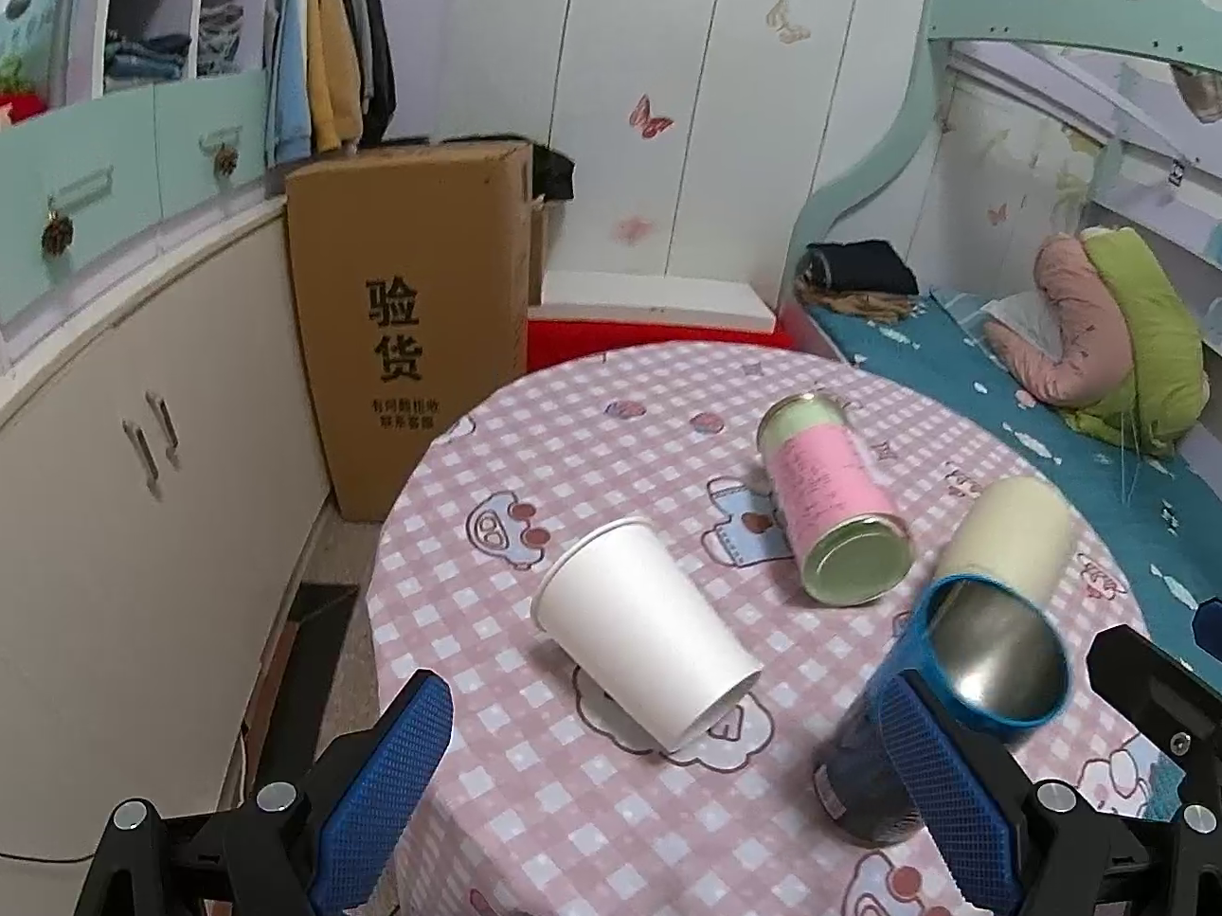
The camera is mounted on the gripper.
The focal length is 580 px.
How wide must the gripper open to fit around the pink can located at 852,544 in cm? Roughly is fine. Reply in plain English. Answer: Just about 6 cm.
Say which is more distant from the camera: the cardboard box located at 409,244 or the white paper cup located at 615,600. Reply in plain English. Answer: The farther one is the cardboard box.
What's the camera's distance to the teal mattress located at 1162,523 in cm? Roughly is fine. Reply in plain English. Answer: 98 cm.
